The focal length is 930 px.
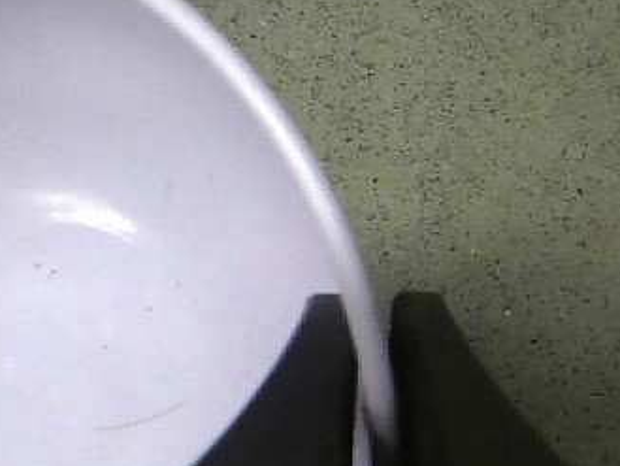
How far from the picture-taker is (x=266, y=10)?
1.547ft

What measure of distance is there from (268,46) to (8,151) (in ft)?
1.011

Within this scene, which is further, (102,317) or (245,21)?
(245,21)

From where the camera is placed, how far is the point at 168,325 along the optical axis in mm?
165

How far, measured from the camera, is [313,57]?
1.508 ft

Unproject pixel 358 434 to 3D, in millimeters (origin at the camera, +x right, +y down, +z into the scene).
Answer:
(6, 23, 113)

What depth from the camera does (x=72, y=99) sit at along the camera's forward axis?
0.516 ft

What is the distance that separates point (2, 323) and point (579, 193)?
0.310m

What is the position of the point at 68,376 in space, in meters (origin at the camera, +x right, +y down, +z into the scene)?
(-0.042, 0.024, 0.171)

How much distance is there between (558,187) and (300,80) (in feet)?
0.441

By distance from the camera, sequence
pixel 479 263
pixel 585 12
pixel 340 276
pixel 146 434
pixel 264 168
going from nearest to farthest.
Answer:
pixel 340 276, pixel 264 168, pixel 146 434, pixel 479 263, pixel 585 12

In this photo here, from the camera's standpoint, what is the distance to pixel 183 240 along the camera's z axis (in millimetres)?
162

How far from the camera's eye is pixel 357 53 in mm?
460

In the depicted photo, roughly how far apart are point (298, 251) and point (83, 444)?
55 mm

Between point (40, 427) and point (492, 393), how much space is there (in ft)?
0.338

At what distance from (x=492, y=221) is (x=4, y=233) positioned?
0.933ft

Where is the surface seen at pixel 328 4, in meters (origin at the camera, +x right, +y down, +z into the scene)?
(0.009, -0.117, 0.472)

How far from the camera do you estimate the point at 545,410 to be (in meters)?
0.389

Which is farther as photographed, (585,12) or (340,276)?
(585,12)

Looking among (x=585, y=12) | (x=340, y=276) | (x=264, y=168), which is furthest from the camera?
(x=585, y=12)

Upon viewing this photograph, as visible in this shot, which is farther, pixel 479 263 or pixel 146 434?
pixel 479 263

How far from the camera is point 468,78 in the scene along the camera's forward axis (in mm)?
452

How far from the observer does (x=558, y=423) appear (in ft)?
1.267
